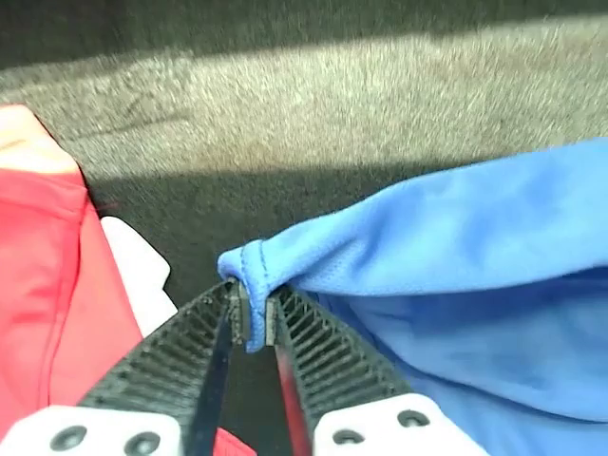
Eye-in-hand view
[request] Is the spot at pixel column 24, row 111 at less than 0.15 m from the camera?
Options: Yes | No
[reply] No
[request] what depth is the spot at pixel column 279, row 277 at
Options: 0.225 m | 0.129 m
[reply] 0.129 m
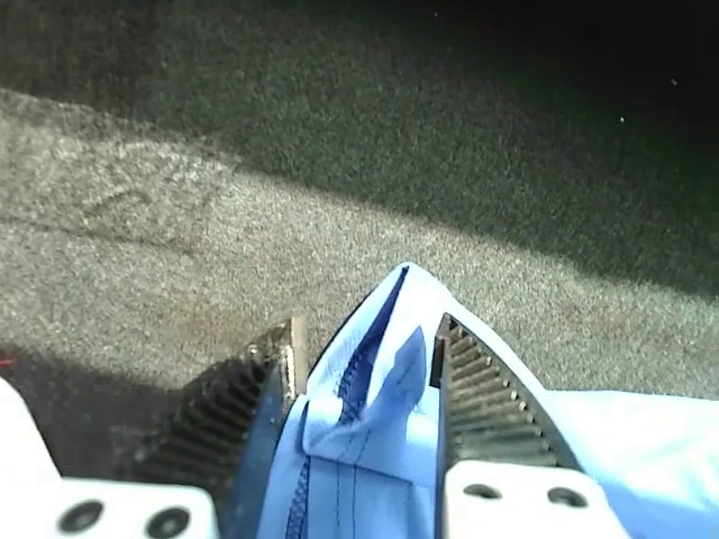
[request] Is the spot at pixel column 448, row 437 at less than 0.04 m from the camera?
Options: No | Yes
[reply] No
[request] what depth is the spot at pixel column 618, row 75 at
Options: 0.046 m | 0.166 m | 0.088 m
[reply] 0.166 m
